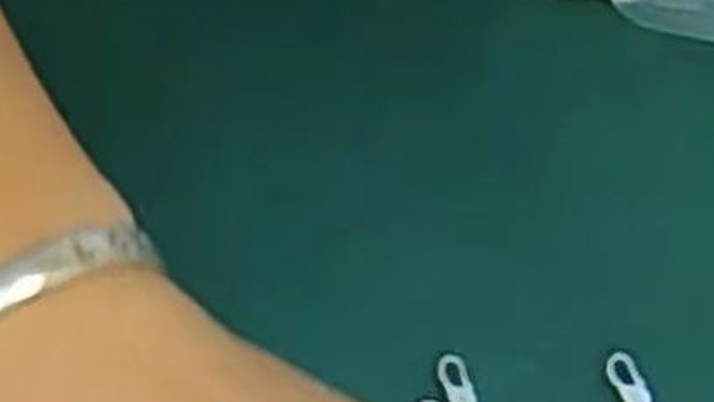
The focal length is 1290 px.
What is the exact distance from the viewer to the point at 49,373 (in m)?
0.194

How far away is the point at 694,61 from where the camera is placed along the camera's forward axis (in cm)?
33.2

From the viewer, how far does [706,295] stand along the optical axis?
0.305 meters

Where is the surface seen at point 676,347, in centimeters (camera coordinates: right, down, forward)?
(7.3, 3.3, 29.9)

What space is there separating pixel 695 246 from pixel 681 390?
37 millimetres

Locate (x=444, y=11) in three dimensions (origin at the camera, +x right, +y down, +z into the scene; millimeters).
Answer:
(23, -49, 335)

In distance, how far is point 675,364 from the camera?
0.297 m

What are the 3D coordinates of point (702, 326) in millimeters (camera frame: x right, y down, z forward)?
(80, 29, 302)

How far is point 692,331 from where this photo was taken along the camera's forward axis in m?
0.301

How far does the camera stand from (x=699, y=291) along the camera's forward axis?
305 mm

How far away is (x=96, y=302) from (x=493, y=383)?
0.117 m

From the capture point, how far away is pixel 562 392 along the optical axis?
292mm

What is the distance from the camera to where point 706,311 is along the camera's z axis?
11.94 inches

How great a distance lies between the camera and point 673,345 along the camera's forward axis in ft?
0.980
